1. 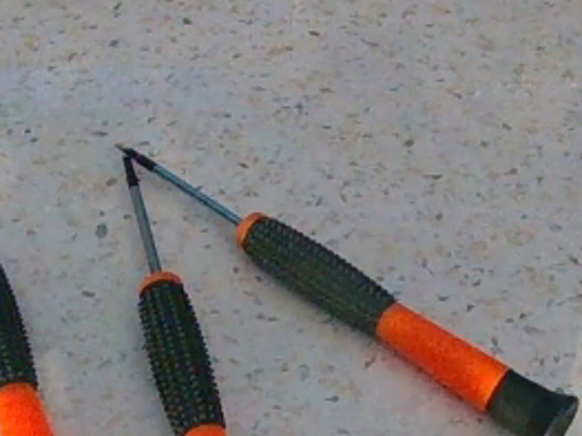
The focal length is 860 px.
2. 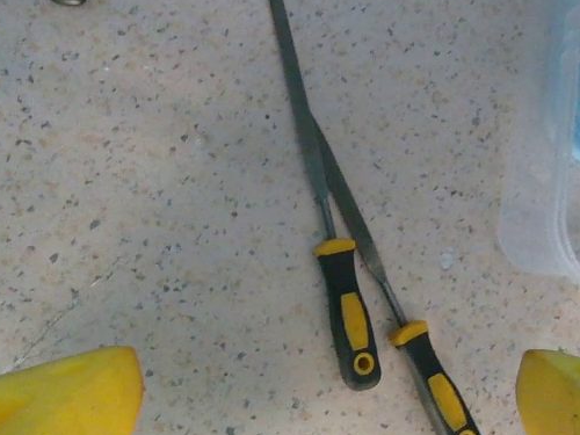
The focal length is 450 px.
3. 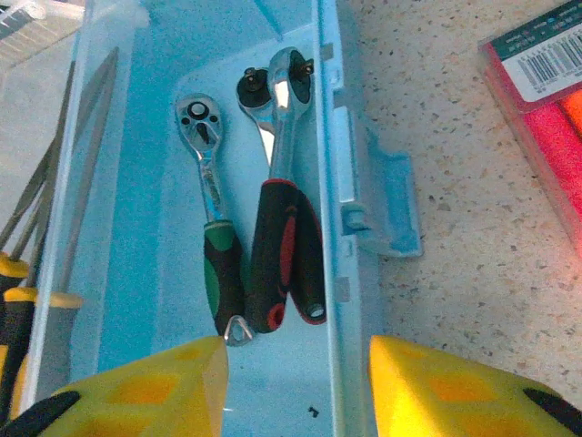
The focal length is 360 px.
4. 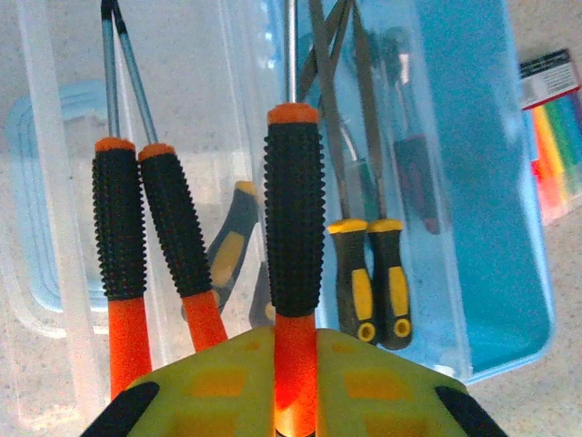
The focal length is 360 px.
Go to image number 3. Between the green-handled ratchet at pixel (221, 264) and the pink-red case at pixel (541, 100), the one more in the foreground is the pink-red case.
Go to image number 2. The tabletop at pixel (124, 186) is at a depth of 18.5 cm.
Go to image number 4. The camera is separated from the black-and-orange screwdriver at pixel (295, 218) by 7.5 cm.
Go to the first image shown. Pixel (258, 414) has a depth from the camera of 19.4 cm.
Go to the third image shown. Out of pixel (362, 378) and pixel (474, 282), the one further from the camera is pixel (474, 282).
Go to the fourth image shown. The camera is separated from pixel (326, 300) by 16.2 cm.
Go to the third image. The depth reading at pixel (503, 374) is 6.8 cm.
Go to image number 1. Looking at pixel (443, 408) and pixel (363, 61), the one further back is pixel (363, 61).
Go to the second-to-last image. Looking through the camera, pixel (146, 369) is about 7.2 cm away.
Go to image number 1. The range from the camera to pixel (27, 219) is 23.9 cm.
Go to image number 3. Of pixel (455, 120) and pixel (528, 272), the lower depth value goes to pixel (528, 272).
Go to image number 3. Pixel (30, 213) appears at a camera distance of 17.1 cm.
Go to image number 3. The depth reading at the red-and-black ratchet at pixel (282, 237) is 15.3 cm.
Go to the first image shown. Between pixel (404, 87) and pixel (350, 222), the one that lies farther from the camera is pixel (404, 87).
